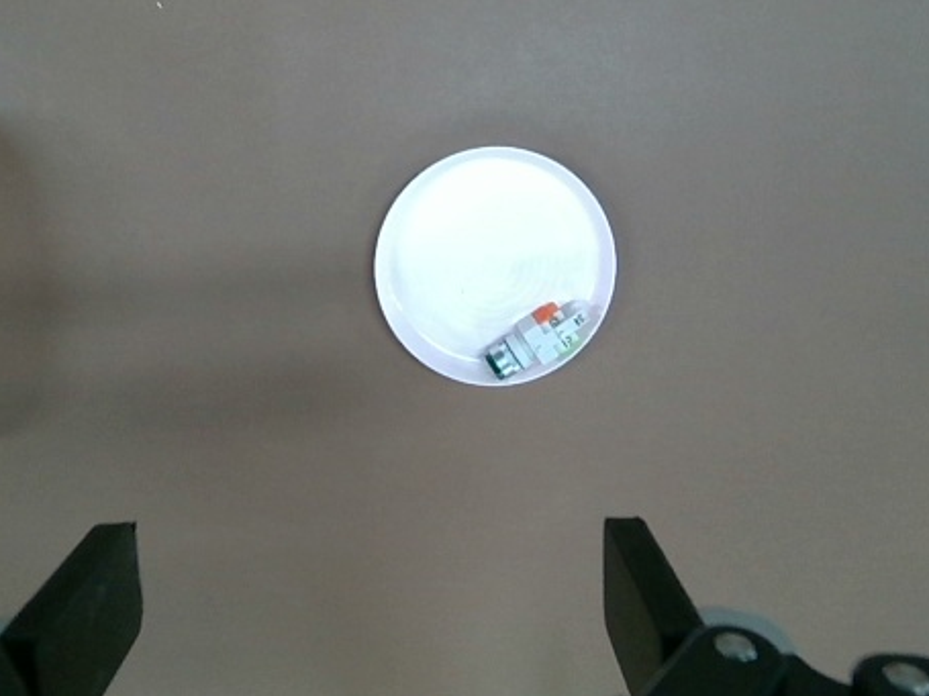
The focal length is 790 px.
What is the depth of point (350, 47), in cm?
59.8
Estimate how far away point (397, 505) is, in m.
0.64
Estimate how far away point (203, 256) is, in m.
0.61
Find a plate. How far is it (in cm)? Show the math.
Location: (493, 235)
Edge pixels: (374, 266), (615, 266)
Size in pixels = 615 - 374 = 241 px
Actual size ≈ 18.5 cm
Distance from the camera = focal length * actual size / size in pixels = 790 * 18.5 / 241 = 60.6 cm
